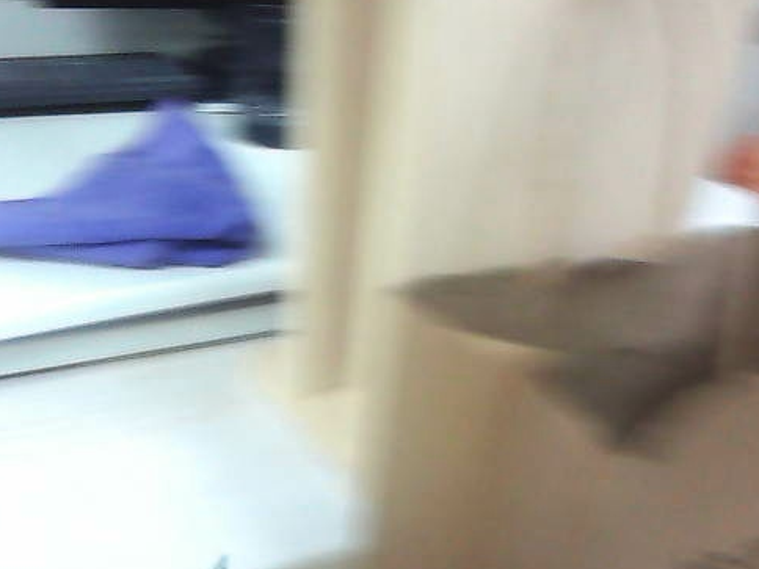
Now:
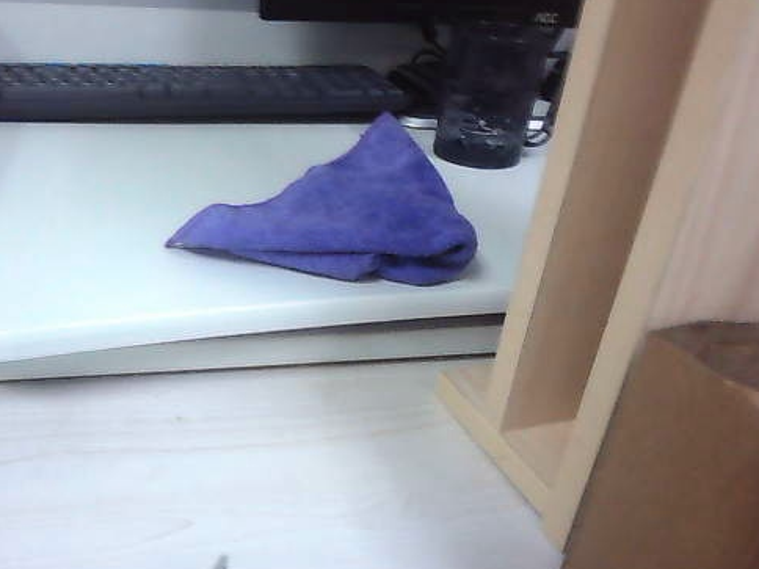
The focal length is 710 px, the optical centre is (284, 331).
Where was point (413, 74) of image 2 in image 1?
[206, 59]
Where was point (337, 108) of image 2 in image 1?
[129, 97]
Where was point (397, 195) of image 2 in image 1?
[181, 180]
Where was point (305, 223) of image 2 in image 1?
[85, 216]
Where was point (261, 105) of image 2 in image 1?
[46, 97]
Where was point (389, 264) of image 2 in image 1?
[177, 248]
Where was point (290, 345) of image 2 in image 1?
[87, 342]
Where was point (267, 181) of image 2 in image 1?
[48, 174]
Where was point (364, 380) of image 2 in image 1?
[169, 367]
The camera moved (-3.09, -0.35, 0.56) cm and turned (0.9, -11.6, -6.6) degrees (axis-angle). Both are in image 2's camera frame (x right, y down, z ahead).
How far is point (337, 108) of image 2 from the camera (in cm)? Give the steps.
In image 1: (129, 97)
Lens distortion: small
Without the rotation = (129, 97) rotated by (-0.9, 11.6, 6.6) degrees = (302, 106)
Disparity in x = 302 - 337 = -35 px
Pixels from centre = 302 - 284 = 18 px
Depth = (focal length * move right - pixels from centre * move ahead) / disparity = (710 * (-3.09) - 18 * 0.56) / (-35) = (-2193.9 - 10.08) / (-35) = -2203.98 / (-35) = 63.0 cm
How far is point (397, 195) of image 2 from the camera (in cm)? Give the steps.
In image 1: (181, 180)
Lens distortion: small
Without the rotation = (181, 180) rotated by (-0.9, 11.6, 6.6) degrees = (343, 190)
Disparity in x = 343 - 397 = -54 px
Pixels from centre = 343 - 284 = 59 px
Depth = (focal length * move right - pixels from centre * move ahead) / disparity = (710 * (-3.09) - 59 * 0.56) / (-54) = (-2193.9 - 33.04) / (-54) = -2226.94 / (-54) = 41.2 cm
